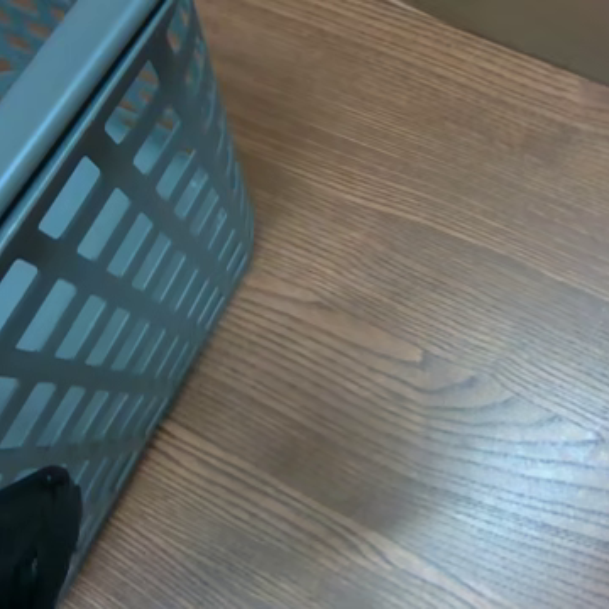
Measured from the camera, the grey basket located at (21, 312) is 16.2 cm away.
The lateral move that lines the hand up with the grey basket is 10.1 cm left.
